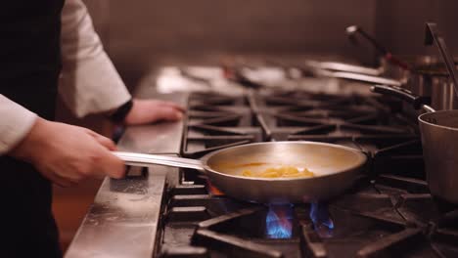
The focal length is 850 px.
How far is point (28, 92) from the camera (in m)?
1.654
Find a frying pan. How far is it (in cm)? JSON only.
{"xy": [270, 155], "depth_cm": 141.5}
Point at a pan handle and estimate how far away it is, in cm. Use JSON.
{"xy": [159, 160], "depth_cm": 129.1}
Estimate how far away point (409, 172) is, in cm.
140.7
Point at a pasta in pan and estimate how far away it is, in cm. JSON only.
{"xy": [279, 172], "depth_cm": 128.3}
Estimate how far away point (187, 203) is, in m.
1.252
